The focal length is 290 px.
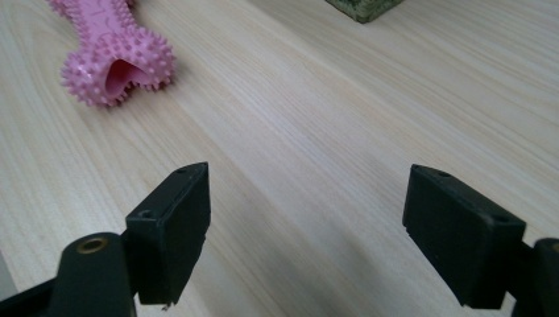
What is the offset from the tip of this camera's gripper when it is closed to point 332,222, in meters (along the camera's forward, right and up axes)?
(0.020, 0.016, -0.021)

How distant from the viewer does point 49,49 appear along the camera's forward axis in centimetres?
19.1

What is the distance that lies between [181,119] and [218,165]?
0.124 ft

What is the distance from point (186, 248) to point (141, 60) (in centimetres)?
11.3

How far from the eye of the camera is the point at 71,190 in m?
0.143

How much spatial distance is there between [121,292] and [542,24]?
0.897 ft

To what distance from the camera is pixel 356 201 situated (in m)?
0.137

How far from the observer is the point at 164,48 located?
154mm

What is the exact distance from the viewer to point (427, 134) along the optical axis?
0.505ft

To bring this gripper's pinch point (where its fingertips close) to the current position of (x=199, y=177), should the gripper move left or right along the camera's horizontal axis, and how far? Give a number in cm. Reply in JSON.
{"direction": "left", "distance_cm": 3.3}

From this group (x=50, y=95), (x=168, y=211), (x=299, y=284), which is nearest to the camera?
(x=168, y=211)

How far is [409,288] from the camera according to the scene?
4.68 inches

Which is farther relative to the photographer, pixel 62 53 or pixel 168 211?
pixel 62 53

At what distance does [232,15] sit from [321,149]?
0.123 metres

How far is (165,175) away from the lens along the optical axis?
0.146 m

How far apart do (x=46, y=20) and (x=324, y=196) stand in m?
0.232

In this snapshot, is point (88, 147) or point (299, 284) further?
point (88, 147)

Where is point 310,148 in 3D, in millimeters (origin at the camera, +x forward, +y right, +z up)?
(151, 17, 6)

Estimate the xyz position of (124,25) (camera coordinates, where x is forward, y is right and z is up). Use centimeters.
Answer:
(16.0, -8.7, 7.5)

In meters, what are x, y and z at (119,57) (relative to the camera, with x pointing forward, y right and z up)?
(0.151, -0.084, 0.054)

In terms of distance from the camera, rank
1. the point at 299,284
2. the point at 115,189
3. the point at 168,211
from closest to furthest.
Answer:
1. the point at 168,211
2. the point at 299,284
3. the point at 115,189

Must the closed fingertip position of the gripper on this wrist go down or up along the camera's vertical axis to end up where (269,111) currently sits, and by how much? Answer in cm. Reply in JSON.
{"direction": "up", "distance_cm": 3.5}

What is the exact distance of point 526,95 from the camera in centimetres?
16.4

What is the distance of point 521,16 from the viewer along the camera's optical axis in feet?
0.641

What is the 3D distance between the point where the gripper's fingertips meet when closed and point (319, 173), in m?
0.034

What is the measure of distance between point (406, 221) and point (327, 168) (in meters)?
0.056

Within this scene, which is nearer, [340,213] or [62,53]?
[340,213]
